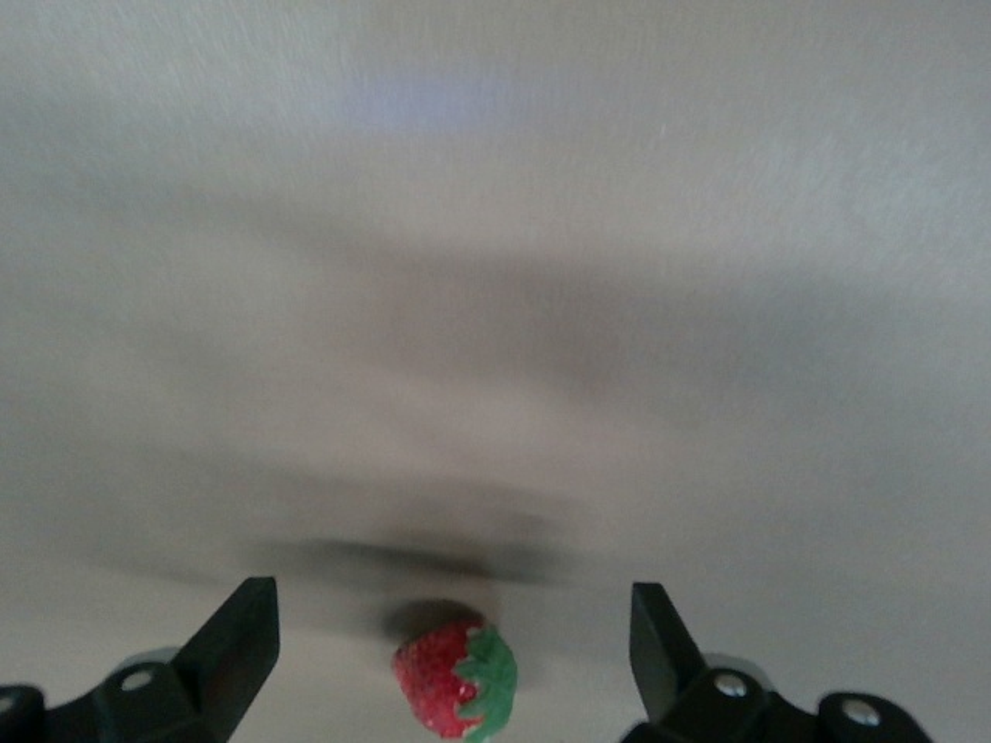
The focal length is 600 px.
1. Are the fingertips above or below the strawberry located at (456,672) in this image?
above
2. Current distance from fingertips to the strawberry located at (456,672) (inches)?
0.8 in
